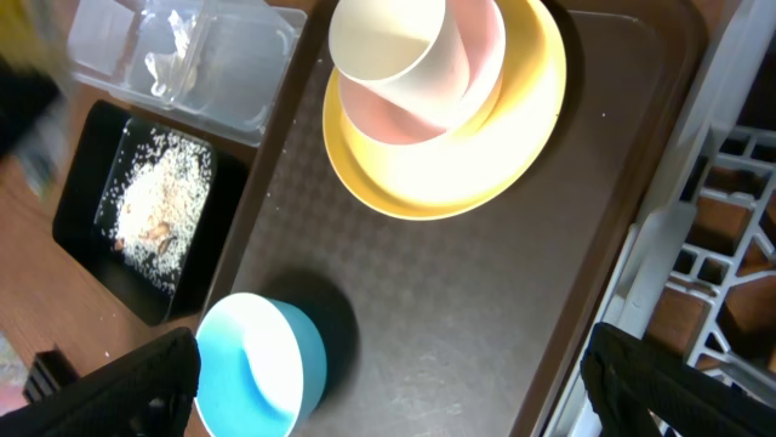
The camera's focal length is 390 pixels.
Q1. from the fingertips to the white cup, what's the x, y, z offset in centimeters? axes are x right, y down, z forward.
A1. (0.6, -14.0, 13.5)

